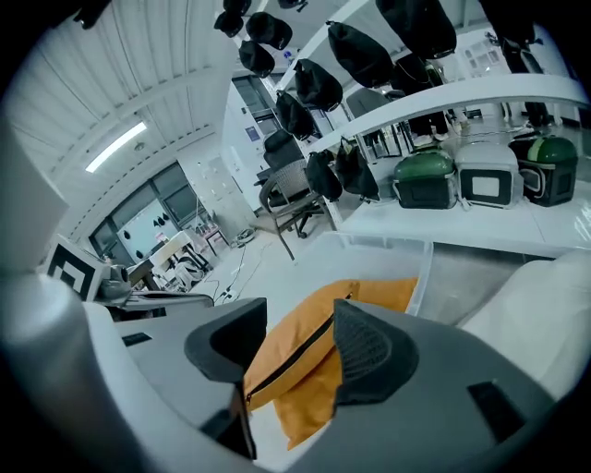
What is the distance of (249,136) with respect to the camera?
11.324 feet

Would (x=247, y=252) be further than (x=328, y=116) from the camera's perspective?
No

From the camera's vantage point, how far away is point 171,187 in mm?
2727

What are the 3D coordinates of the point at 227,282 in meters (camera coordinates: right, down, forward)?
(-0.750, 0.544, 1.391)

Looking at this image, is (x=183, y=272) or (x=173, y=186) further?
(x=173, y=186)

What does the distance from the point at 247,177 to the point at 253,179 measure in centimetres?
17.3

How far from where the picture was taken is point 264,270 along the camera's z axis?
1230 mm

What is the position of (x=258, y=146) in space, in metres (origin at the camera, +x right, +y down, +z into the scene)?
(-1.102, -2.462, 3.584)

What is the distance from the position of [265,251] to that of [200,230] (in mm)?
2518

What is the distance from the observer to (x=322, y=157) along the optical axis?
0.617 m

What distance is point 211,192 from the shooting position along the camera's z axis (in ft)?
9.673

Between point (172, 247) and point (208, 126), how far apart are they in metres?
3.298

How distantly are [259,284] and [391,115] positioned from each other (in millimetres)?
1237

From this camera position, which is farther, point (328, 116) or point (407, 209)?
point (328, 116)

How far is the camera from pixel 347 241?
555 millimetres

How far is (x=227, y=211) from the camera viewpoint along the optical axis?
3.140 meters

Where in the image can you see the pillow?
(287,360)

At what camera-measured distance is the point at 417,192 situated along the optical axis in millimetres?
526
